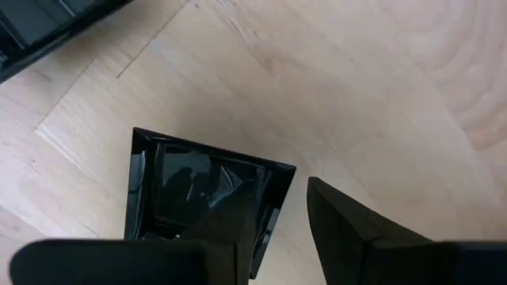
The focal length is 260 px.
(1) how far is the small square black dish located at 187,173 away from the gripper tips
[centimeters] Answer in a sentence.
Solution: The gap from the gripper tips to the small square black dish located at 187,173 is around 4.0 cm.
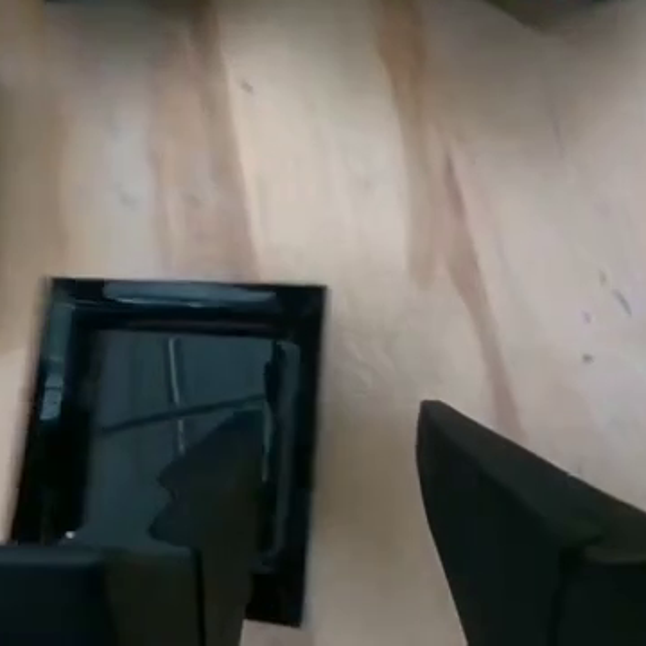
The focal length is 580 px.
(2) how far is the small square black dish located at 171,357 away from the gripper tips
[centimeters] Answer in a sentence.
Solution: The gap from the gripper tips to the small square black dish located at 171,357 is around 3.5 cm.
